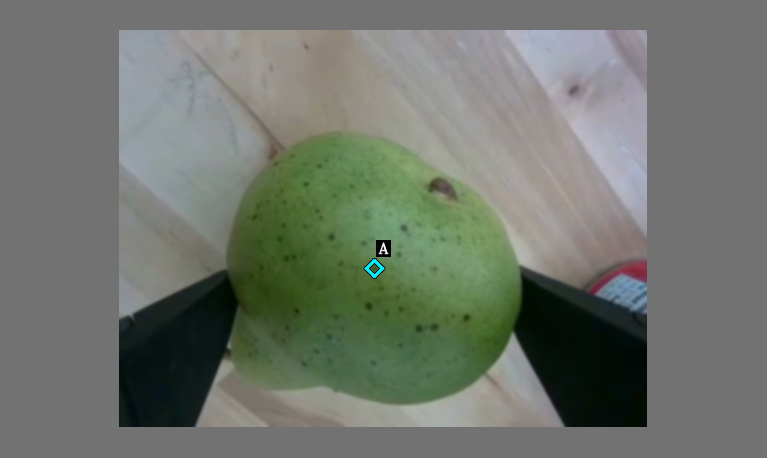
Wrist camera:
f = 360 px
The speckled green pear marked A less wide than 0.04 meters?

no

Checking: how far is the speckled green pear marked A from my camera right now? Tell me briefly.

The camera sees the speckled green pear marked A at a depth of 0.076 meters.

